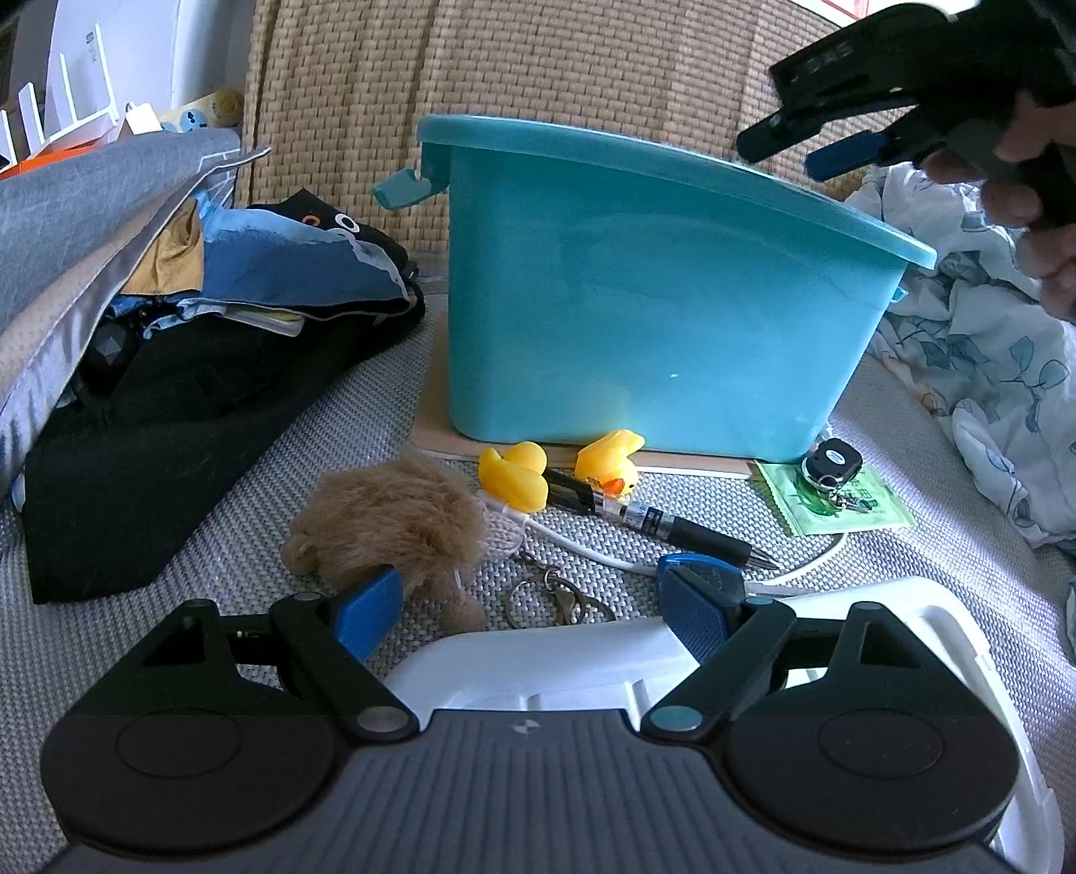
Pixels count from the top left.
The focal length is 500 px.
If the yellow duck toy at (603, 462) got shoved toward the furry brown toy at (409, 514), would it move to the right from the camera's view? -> no
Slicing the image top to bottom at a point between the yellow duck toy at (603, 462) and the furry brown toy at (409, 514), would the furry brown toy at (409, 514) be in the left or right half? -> left
